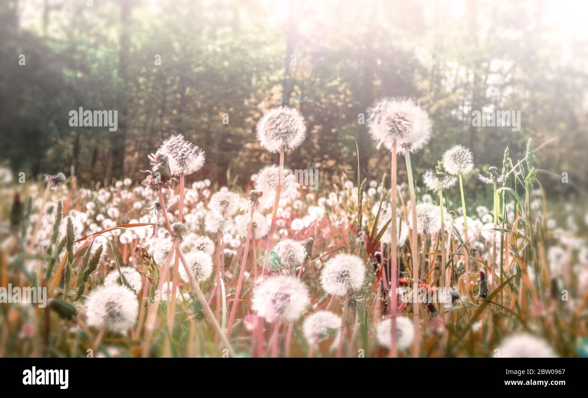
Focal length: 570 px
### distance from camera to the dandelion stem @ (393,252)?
approx. 0.437 m

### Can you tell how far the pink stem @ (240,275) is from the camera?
approx. 0.548 m

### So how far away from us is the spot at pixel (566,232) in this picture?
approx. 0.582 m

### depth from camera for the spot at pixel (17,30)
approx. 0.675 m

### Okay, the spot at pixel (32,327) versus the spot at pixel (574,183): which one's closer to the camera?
the spot at pixel (32,327)

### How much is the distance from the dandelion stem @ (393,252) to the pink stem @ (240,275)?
approx. 0.172 m

